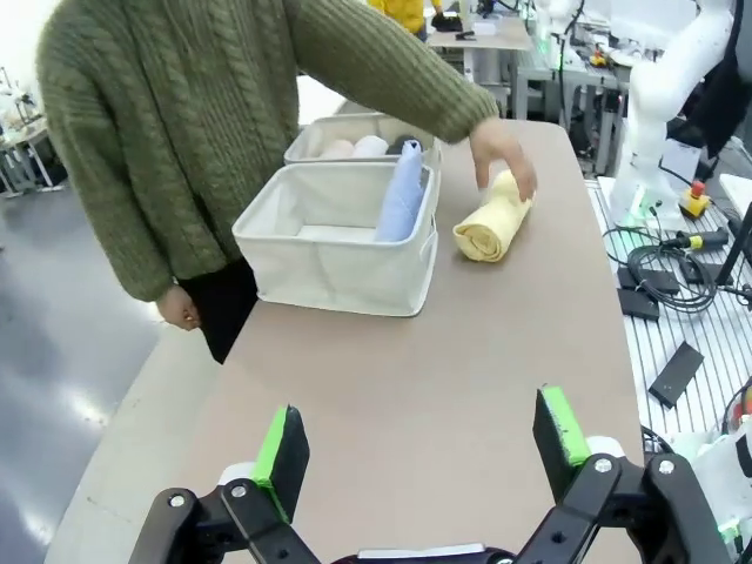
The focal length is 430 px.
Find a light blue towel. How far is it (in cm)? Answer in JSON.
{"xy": [403, 199], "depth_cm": 63.1}
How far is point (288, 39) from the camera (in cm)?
65.9
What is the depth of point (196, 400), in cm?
162.6
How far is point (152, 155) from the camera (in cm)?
59.2
